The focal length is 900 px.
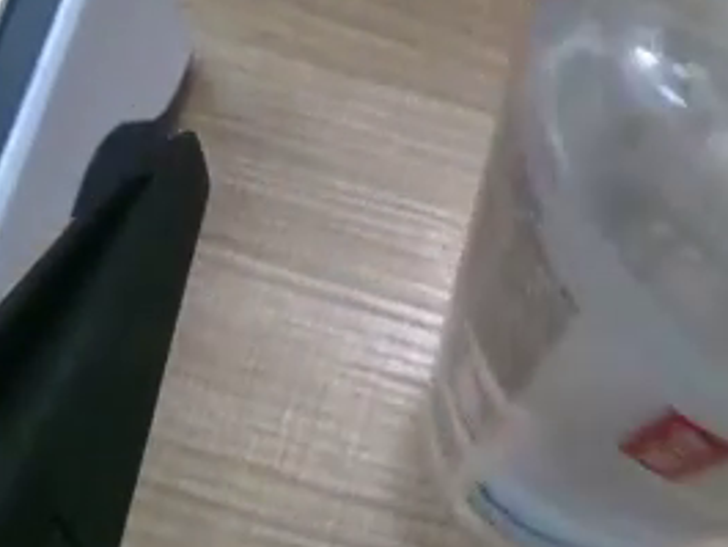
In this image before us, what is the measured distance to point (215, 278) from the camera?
8.62 inches

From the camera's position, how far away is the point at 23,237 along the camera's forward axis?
172 mm

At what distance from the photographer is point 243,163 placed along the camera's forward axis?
226mm

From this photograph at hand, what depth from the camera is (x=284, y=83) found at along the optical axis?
23.1cm

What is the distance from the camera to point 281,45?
0.769 ft
